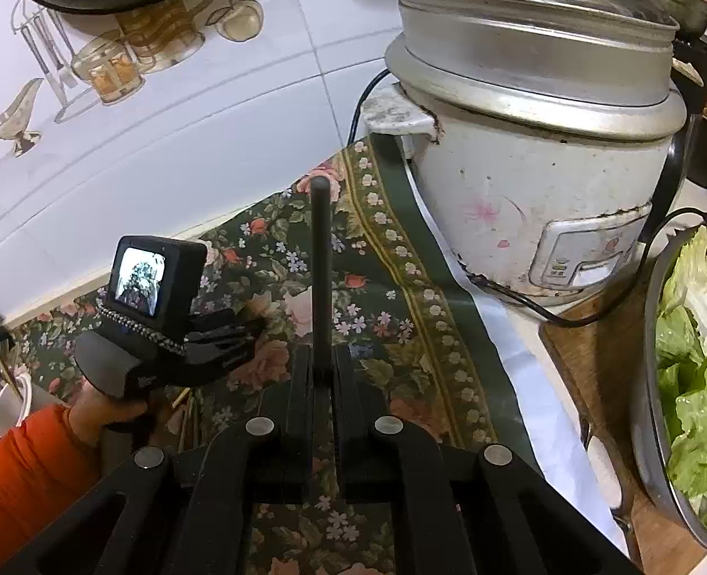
Query: In terms of distance to the camera, which is greater: point 464,13 or point 487,423?
Result: point 487,423
Query: Work out which of point 516,403 and point 362,332 is closer to the camera.
Result: point 516,403
Query: what is distance of point 102,171 to the camera
I need it in centimeters. Roughly is fine. Say it as you would aloud.
Result: thirty-two centimetres
